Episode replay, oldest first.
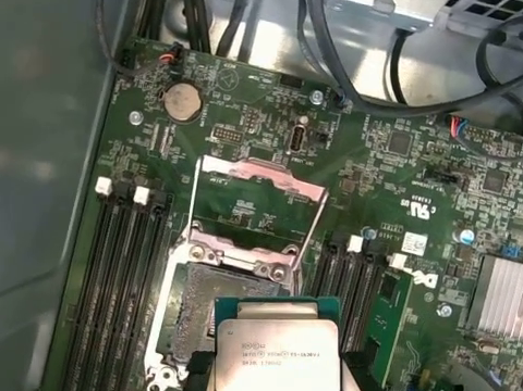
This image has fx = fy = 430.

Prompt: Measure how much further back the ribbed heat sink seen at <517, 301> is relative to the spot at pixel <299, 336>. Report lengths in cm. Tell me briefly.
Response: Just about 8.3 cm.

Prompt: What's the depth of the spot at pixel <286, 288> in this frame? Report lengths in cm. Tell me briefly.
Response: Around 24.0 cm.

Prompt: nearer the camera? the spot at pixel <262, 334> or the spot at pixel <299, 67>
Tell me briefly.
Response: Should be the spot at pixel <262, 334>.

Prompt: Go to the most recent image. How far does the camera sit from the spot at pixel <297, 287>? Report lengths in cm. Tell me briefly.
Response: The spot at pixel <297, 287> sits about 23.7 cm away.

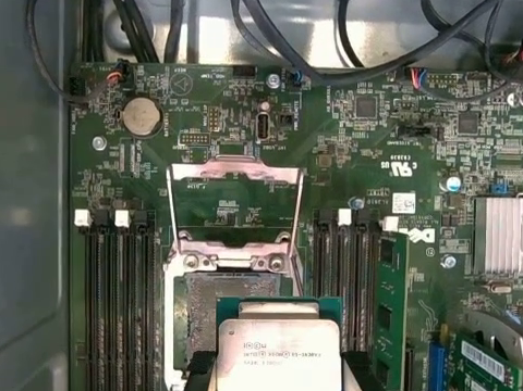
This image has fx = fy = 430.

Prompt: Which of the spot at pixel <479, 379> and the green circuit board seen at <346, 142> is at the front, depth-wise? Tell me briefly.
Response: The spot at pixel <479, 379>, it seems.

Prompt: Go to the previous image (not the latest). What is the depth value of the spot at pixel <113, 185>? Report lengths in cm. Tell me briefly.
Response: Maybe 22.9 cm.

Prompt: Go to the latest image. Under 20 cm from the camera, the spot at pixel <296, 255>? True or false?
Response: False.

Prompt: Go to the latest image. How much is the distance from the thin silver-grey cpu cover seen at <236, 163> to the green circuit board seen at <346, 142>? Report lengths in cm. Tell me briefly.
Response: Estimated: 6.3 cm.

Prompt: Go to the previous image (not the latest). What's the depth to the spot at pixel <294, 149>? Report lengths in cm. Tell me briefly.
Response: 22.9 cm or so.

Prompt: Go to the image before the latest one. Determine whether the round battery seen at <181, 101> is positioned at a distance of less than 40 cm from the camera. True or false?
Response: True.

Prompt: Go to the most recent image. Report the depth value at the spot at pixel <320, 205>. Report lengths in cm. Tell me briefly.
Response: About 24.0 cm from the camera.

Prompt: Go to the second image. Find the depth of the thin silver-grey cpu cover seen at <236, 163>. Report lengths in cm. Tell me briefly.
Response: Estimated at 23.3 cm.

